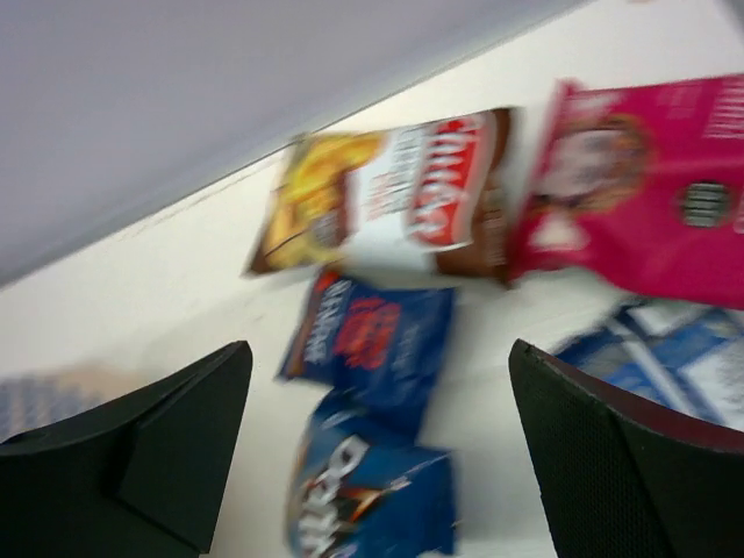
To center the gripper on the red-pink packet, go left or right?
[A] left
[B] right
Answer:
[B]
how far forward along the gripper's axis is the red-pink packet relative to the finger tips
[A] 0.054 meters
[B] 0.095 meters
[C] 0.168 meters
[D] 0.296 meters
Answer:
[C]
